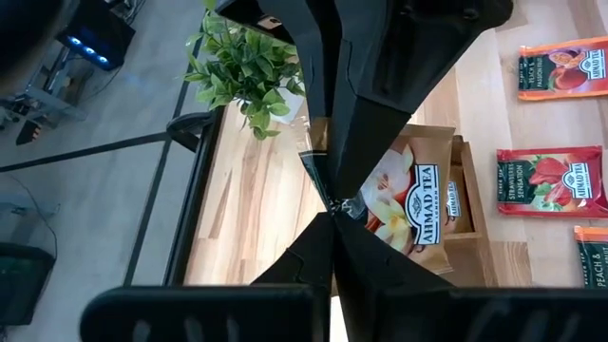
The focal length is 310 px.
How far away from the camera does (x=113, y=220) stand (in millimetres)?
2140

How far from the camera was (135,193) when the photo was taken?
214.5 centimetres

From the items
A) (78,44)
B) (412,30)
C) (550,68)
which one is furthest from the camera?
(78,44)

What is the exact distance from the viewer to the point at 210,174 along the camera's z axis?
48.7 cm

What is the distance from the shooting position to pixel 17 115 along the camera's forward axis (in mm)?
3564

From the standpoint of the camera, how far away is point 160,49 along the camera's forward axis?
9.327 feet

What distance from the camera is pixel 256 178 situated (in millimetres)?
438

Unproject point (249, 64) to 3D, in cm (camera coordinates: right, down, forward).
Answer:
(-6.5, -12.6, 35.1)

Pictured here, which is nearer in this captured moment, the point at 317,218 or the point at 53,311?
the point at 317,218

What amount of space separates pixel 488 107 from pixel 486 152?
0.05m

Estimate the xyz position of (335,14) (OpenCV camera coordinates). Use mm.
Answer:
(10, -54, 104)

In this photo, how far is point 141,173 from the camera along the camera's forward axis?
2.20 meters

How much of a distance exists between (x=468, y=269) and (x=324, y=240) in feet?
0.76

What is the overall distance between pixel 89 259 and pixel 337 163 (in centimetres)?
255.3

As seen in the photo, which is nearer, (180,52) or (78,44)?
(180,52)

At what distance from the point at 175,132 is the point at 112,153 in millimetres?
2421

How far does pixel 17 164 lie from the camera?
11.100ft
